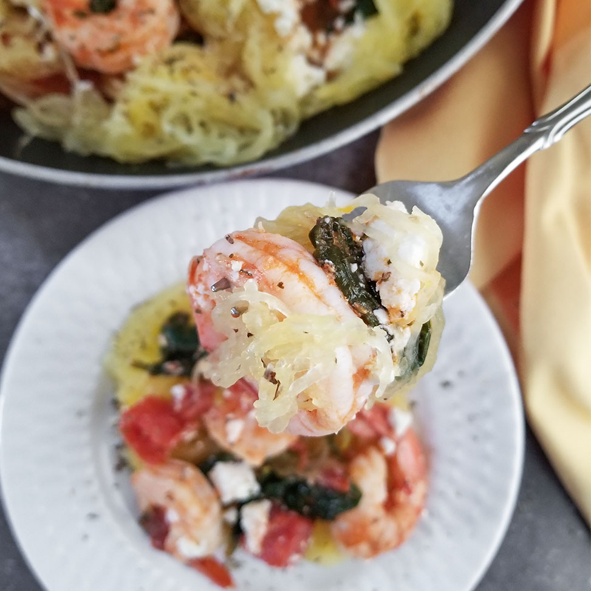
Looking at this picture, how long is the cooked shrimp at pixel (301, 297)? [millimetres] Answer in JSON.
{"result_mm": 45}

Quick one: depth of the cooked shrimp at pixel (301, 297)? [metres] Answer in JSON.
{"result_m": 0.172}

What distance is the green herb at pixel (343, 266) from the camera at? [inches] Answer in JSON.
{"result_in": 7.1}

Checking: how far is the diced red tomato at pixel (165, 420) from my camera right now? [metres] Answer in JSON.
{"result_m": 0.267}

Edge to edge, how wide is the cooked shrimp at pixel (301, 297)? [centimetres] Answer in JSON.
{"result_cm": 2.9}

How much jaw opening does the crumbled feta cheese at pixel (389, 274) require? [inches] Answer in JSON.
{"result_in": 0.5}

